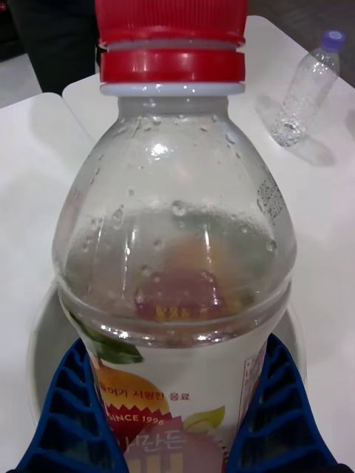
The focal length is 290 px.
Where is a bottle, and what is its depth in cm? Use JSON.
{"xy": [316, 75], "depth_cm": 47.2}
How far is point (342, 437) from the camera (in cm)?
39.0
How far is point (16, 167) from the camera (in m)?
0.55
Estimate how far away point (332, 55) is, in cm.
45.2
